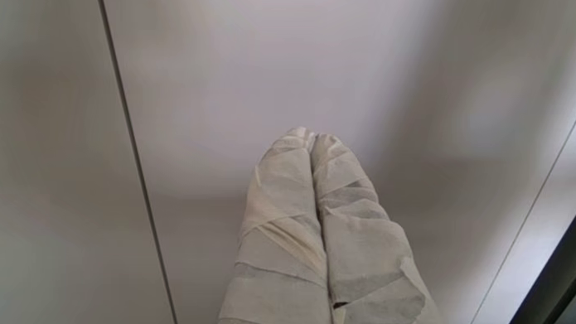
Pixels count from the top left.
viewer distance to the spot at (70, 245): 611 millimeters.
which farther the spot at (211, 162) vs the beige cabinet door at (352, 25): The spot at (211, 162).
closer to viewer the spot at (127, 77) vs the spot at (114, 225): The spot at (127, 77).
